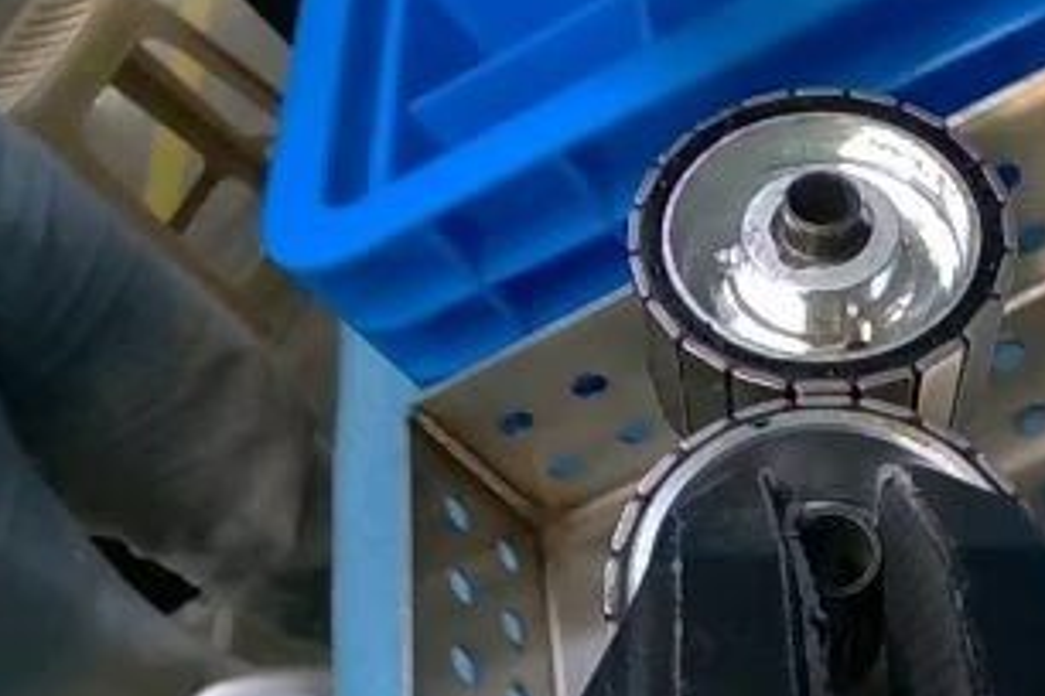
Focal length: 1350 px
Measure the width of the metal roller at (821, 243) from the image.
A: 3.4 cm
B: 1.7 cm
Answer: A: 3.4 cm
